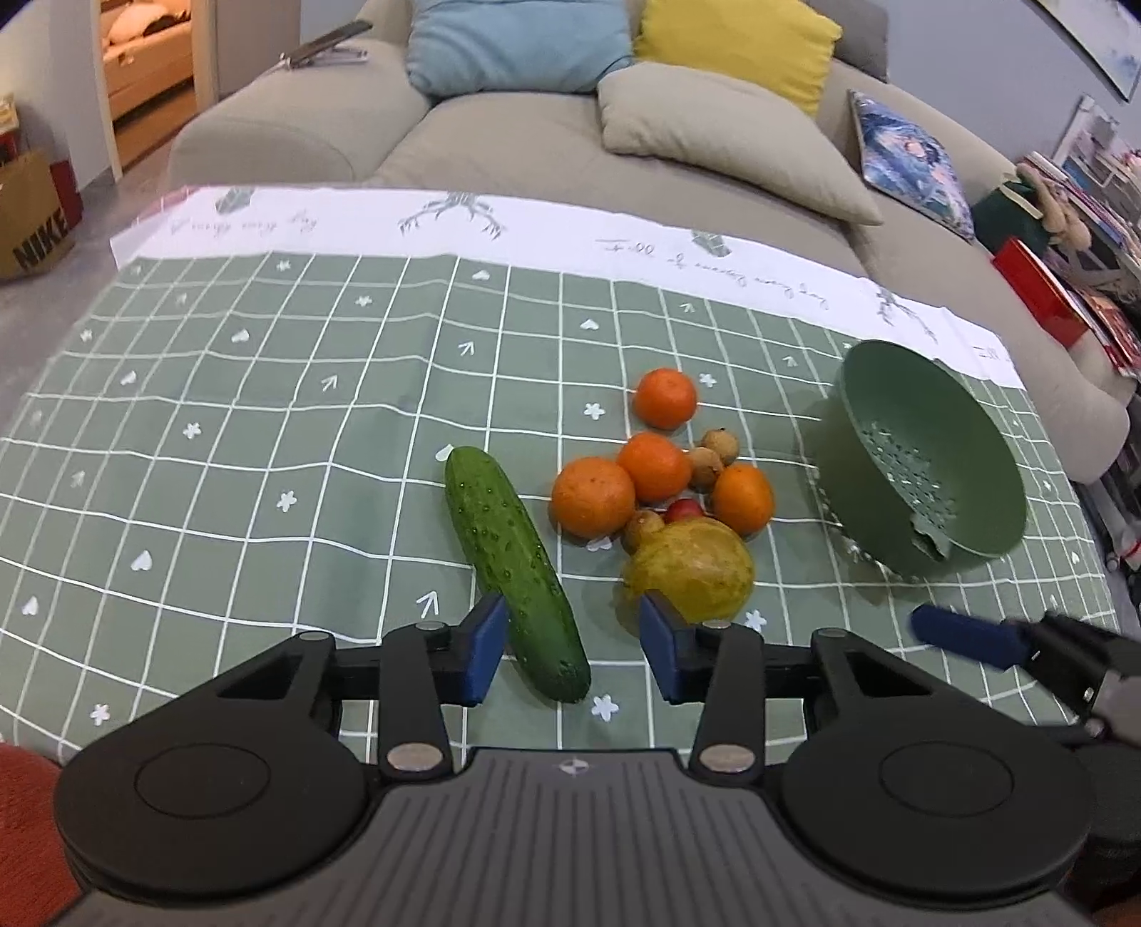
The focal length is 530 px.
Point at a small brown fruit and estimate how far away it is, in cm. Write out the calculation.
Location: (707, 461)
Edge pixels: (704, 447), (708, 491)
Size in pixels = √((708 - 704)² + (491 - 447)²) = 44 px
Real size ≈ 2.9 cm
Distance from the camera = focal length · real size / size in pixels = 530 · 2.9 / 44 = 34.9 cm
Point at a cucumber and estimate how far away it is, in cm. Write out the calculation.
Location: (497, 533)
Edge pixels: (483, 590), (548, 560)
Size in pixels = √((548 - 483)² + (590 - 560)²) = 72 px
Real size ≈ 3.5 cm
Distance from the camera = focal length · real size / size in pixels = 530 · 3.5 / 72 = 25.8 cm
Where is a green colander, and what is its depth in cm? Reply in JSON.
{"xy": [921, 480], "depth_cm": 39.5}
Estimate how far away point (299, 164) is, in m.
0.520
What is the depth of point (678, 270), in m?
0.502
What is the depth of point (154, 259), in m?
0.387
